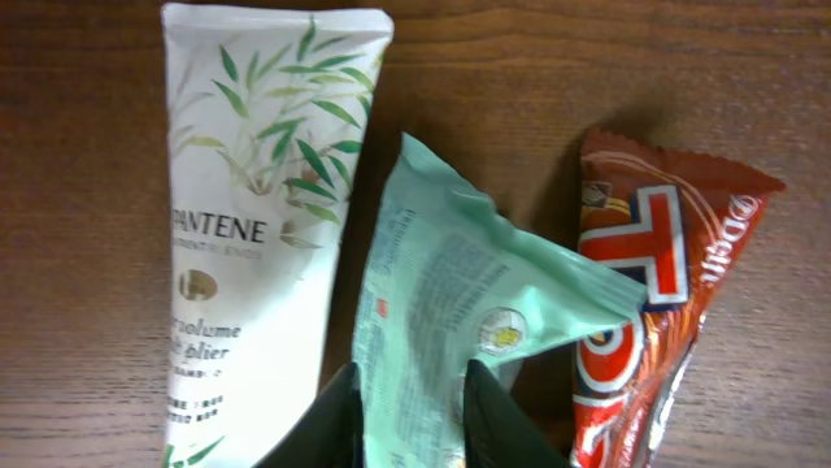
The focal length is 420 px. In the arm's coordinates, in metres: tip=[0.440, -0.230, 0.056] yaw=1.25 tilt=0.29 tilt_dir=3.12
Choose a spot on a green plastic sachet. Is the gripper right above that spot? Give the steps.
Green plastic sachet: pixel (481, 293)
Going straight down, the gripper lands at: (415, 371)
Offset right in the picture: about 0.016 m
Offset up in the picture: about 0.020 m
Picture right, in the arm's axes = (cos(yaw), sin(yaw)) = (cos(1.25), sin(1.25)) = (0.315, 0.949)
Picture up, in the arm's axes = (-sin(yaw), cos(yaw)) = (-0.949, 0.315)
Move = offset right * picture right + offset up * picture up = 0.016 * (0.315, 0.949) + 0.020 * (-0.949, 0.315) = (-0.014, 0.021) m
Goal = tip + move = (0.440, -0.230) + (-0.014, 0.021) = (0.426, -0.209) m
Distance to move = sqrt((-0.014)^2 + 0.021^2) = 0.025 m
Lined up (within 0.02 m)? 0.025 >= 0.02, so no
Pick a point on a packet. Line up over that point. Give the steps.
Packet: pixel (673, 202)
Going straight down, the gripper lands at: (415, 371)
Offset right in the picture: about 0.068 m
Offset up in the picture: about 0.039 m
Picture right, in the arm's axes = (cos(yaw), sin(yaw)) = (cos(1.25), sin(1.25)) = (0.315, 0.949)
Picture up, in the arm's axes = (-sin(yaw), cos(yaw)) = (-0.949, 0.315)
Move = offset right * picture right + offset up * picture up = 0.068 * (0.315, 0.949) + 0.039 * (-0.949, 0.315) = (-0.016, 0.077) m
Goal = tip + move = (0.440, -0.230) + (-0.016, 0.077) = (0.424, -0.153) m
Distance to move = sqrt((-0.016)^2 + 0.077^2) = 0.079 m
Already lined up (within 0.02 m)? 0.079 >= 0.02, so no
